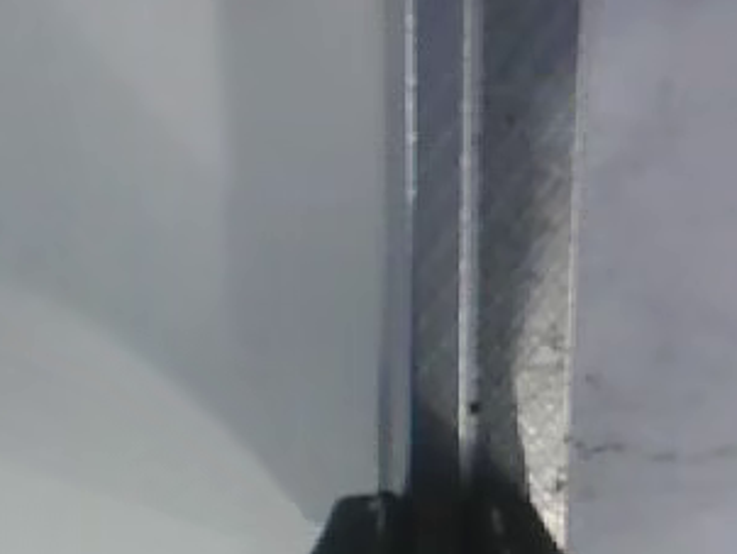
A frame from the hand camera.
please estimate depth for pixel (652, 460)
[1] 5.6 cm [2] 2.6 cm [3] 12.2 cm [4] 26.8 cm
3
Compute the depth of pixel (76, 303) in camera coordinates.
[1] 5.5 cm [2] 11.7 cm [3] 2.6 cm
2
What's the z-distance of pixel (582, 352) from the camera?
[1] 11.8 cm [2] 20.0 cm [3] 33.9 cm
1
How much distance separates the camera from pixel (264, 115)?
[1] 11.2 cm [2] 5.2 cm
1
